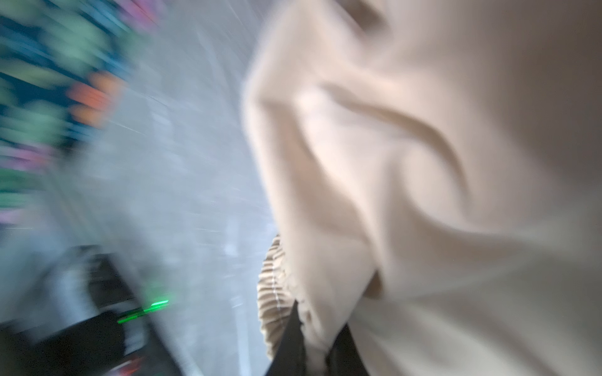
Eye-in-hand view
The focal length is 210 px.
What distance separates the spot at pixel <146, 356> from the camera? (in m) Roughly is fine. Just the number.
0.26
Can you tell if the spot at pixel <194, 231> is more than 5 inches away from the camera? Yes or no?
yes
